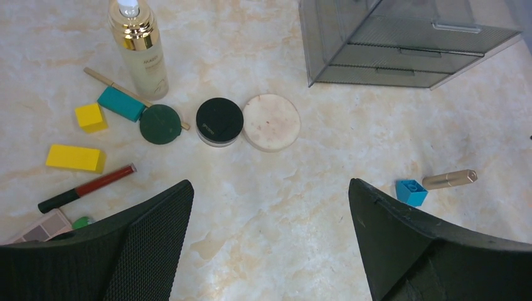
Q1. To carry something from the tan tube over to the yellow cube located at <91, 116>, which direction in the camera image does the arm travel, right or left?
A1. Left.

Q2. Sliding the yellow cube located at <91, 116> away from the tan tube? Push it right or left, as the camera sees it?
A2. Left.

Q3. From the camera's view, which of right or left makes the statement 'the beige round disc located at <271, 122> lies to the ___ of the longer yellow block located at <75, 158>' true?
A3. Right.

